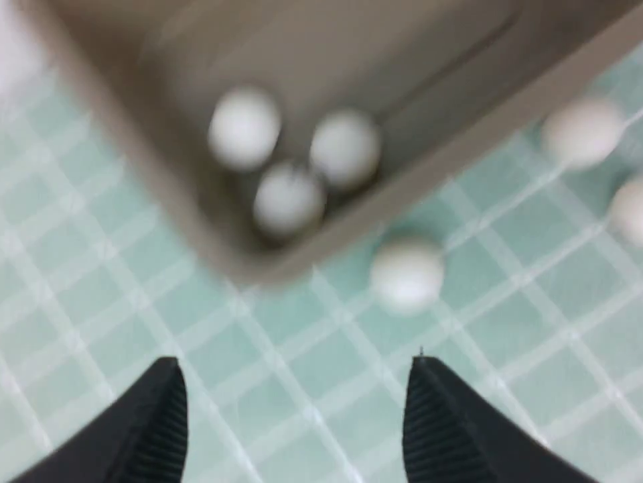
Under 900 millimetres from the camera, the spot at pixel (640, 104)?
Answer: yes
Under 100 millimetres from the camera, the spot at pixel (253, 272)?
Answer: no
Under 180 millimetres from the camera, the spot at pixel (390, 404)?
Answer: no
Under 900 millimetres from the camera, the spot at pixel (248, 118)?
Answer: yes
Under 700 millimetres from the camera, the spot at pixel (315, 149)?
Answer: yes
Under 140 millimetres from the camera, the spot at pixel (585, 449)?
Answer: no
